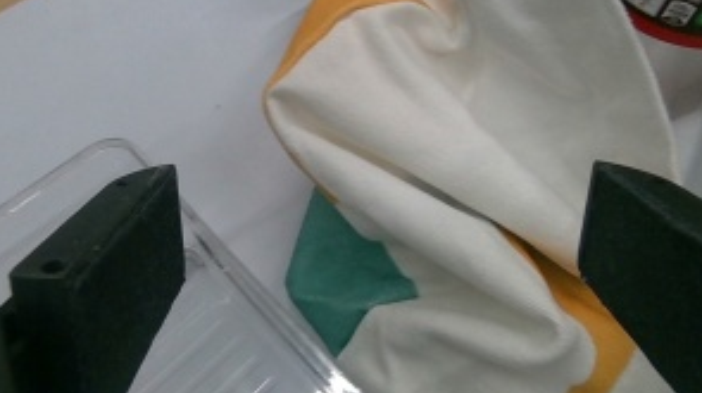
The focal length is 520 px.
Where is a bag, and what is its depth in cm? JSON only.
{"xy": [462, 84], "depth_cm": 19.0}
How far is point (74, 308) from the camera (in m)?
0.063
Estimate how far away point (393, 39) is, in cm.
17.6
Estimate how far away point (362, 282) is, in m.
0.188
